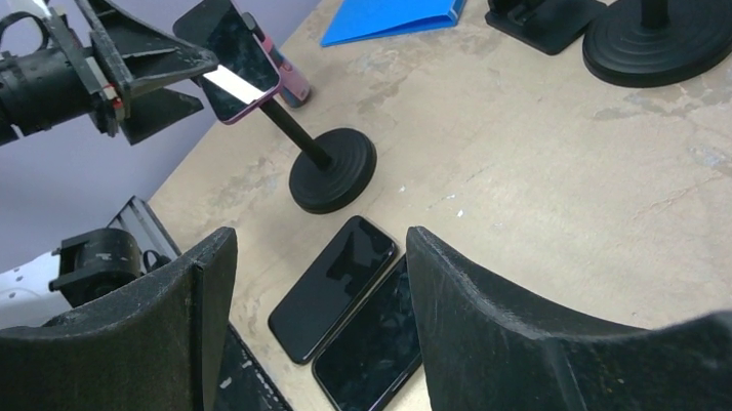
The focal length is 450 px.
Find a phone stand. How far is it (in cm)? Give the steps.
Position in the image: (666, 33)
Edge pixels: (618, 0), (724, 57)
Apparent size = √((724 - 618)² + (57 - 0)²) = 120 px
Real size ≈ 10.6 cm
Depth = focal length · real size / apparent size = 450 · 10.6 / 120 = 39.8 cm
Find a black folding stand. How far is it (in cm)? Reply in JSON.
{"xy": [334, 164], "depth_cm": 50.6}
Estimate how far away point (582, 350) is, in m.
0.047
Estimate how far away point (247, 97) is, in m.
0.402
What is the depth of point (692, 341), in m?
0.038
